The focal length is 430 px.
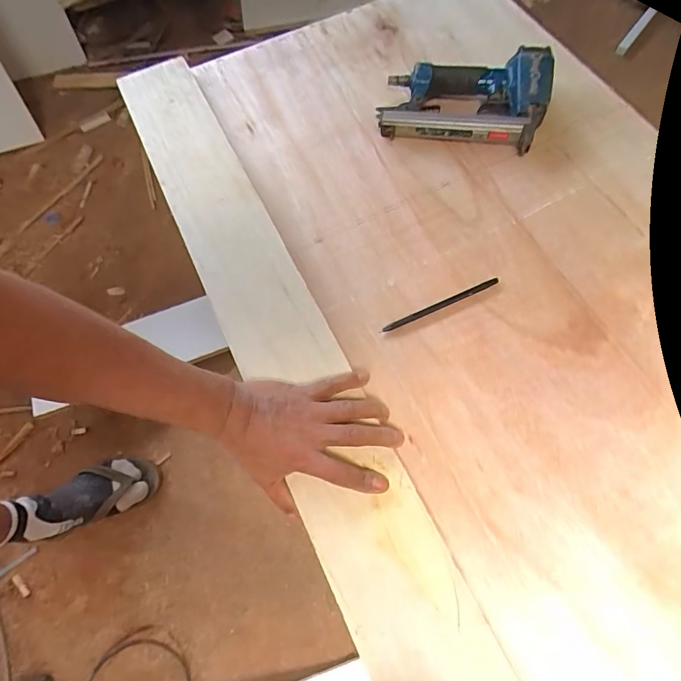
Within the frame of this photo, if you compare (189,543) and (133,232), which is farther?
(133,232)

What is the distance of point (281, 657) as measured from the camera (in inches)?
26.56

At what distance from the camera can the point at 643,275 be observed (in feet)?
1.480

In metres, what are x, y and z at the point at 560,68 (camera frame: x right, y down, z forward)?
(0.293, -0.361, 0.574)

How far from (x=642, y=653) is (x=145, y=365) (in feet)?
1.407

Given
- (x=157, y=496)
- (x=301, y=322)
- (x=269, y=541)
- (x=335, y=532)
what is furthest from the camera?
(x=157, y=496)

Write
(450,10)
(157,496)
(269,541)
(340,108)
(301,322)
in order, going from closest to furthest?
(301,322), (340,108), (450,10), (269,541), (157,496)

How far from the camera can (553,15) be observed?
108.8 centimetres

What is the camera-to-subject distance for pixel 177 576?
75.7 centimetres

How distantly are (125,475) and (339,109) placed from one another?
711 millimetres

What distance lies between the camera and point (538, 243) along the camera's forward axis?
18.47 inches

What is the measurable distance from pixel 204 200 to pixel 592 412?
46.4 centimetres

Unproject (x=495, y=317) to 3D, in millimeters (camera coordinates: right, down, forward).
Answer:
(159, -24, 445)

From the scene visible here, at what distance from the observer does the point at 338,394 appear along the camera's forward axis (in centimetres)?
40.1

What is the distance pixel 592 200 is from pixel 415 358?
0.288m

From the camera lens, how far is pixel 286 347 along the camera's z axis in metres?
0.433

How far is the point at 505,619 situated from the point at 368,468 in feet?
0.517

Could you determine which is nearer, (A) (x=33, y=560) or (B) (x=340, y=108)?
(B) (x=340, y=108)

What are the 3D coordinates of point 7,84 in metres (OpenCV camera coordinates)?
(-0.788, -0.605, 1.024)

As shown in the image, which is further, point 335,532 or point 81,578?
point 81,578

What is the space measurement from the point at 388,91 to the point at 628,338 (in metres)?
0.418

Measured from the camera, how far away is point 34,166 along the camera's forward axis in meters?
1.075

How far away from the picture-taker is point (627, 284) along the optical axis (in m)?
0.447
